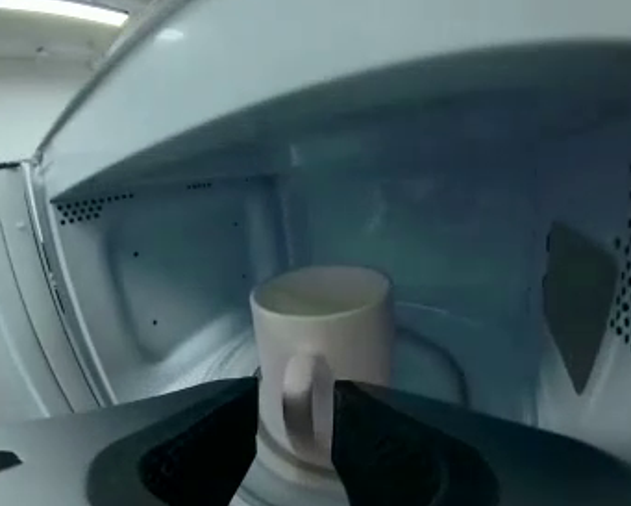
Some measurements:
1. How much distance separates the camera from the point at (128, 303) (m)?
It's about 0.196m away.
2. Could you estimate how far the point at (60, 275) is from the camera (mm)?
The camera is 150mm from the point at (60, 275).
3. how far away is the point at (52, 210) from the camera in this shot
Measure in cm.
About 13.9cm from the camera.
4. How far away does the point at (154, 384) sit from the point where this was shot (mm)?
I'd estimate 213mm.
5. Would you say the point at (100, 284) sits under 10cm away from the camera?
No
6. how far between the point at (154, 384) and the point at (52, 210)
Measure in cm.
They're about 16.5cm apart.
